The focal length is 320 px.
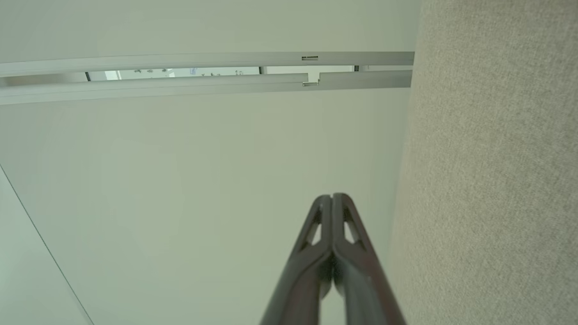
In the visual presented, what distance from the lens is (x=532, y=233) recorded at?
16.2cm

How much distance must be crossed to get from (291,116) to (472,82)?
52.6 cm

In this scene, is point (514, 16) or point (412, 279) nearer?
point (514, 16)

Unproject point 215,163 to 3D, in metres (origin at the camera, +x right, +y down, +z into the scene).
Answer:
(-0.175, 0.003, 0.780)

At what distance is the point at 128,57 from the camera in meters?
0.67

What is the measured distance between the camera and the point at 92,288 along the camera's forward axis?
982 millimetres

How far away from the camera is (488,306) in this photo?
0.667 feet

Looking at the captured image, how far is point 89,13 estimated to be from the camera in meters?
0.64

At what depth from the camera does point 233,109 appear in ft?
2.36

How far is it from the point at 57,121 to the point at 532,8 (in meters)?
0.86

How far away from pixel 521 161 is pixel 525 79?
0.155 ft

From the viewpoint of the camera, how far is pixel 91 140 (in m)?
0.75

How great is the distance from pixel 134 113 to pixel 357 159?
1.703ft

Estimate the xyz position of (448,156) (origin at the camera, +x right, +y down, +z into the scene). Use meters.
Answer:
(0.140, -0.006, 0.264)

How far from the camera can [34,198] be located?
2.728 feet

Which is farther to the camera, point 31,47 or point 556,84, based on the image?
point 31,47

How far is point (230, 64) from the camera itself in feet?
2.23

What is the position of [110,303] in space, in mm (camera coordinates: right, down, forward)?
(-561, 444, 1015)

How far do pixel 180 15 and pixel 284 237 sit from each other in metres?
0.59

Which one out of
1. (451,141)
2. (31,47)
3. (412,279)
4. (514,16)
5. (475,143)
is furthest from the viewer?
(31,47)

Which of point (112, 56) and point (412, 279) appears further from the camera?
point (112, 56)

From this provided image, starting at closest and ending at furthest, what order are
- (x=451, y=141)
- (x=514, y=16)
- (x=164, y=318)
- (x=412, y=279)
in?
1. (x=514, y=16)
2. (x=451, y=141)
3. (x=412, y=279)
4. (x=164, y=318)

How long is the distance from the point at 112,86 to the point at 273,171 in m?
0.39
